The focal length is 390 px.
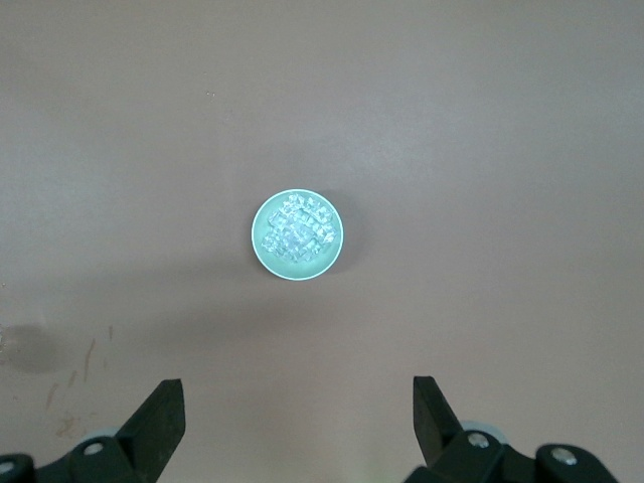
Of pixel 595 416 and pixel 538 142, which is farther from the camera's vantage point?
pixel 595 416

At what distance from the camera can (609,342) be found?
0.648m

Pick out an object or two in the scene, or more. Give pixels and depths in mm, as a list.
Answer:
- bowl (264, 254): 586 mm
- ice (294, 233): 593 mm

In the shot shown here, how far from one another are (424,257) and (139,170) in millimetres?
470

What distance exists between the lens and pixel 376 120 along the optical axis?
0.601 meters

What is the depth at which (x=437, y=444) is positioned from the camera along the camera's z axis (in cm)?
11.7

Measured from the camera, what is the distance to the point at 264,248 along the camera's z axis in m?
0.589

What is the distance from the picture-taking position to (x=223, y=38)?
22.97 inches

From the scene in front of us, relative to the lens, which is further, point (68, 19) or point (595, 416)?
point (595, 416)

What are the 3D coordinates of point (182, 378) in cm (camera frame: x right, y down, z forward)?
(-23.7, 22.7, 64.8)

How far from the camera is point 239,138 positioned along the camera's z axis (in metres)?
0.603

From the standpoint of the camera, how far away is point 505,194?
2.019 ft

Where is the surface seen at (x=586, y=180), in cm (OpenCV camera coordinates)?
(41.6, -9.9, 61.3)

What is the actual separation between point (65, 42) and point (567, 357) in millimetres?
943

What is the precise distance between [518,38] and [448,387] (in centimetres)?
56.6

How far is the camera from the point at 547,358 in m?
0.650

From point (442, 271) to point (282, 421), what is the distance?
369mm
